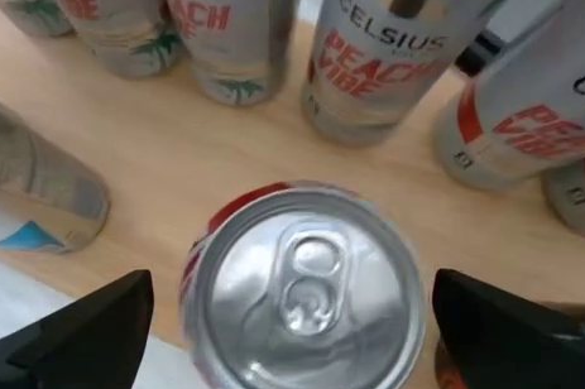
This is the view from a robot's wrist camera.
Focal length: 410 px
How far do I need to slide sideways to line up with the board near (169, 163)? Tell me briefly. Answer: 5.7 centimeters to the left, roughly.
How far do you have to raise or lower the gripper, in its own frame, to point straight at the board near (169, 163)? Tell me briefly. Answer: Estimate: 0.9 centimeters up.
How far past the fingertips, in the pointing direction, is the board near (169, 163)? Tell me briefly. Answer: Approximately 12.5 centimeters.
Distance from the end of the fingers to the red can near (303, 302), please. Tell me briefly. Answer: Estimated at 1.6 centimeters.
